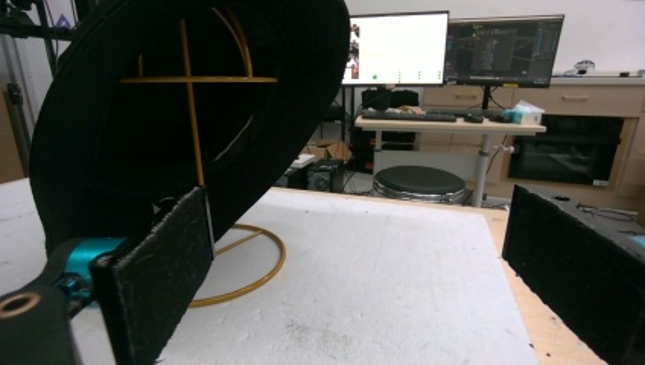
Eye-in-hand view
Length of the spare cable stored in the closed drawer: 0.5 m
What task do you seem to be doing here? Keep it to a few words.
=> Handling a hat on a stand
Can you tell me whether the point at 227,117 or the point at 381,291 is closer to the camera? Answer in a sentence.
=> Of the point at 227,117 and the point at 381,291, the lower depth value goes to the point at 381,291.
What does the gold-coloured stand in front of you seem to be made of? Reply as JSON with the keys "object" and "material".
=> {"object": "stand", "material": "metal wire"}
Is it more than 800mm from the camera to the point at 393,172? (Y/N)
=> Y
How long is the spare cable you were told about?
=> The spare cable is 0.5 m long.
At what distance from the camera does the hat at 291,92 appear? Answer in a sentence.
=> From the viewpoint of this photo, the hat at 291,92 is 327mm away.
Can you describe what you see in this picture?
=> A black hat rests on a gold-coloured wire stand on a white tabletop between two black gripper fingers, with a desk, two monitors and a round black stool in the background.
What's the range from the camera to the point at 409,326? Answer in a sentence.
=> Measured from the camera, the point at 409,326 is 246mm away.
